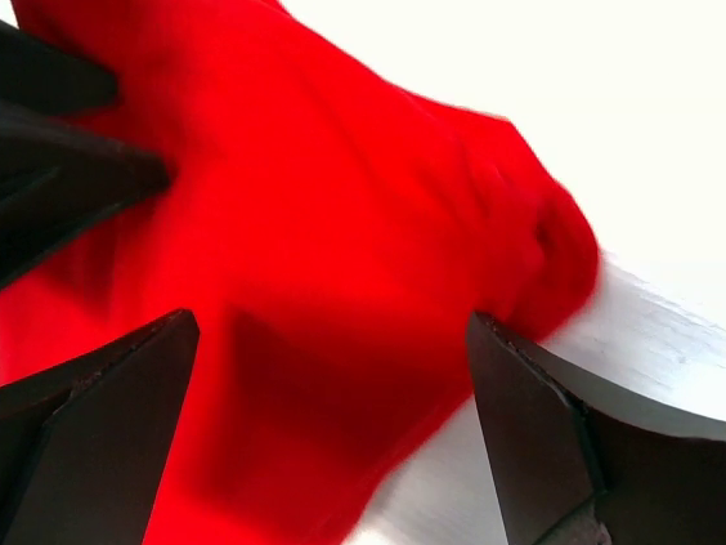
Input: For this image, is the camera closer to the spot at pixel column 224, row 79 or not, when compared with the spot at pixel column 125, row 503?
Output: Nope.
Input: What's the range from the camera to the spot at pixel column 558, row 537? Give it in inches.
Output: Around 3.4 in.
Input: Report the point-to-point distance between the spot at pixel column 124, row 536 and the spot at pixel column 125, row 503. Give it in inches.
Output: Around 0.3 in.
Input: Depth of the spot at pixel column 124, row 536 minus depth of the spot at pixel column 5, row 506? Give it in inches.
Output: Around 1.4 in.
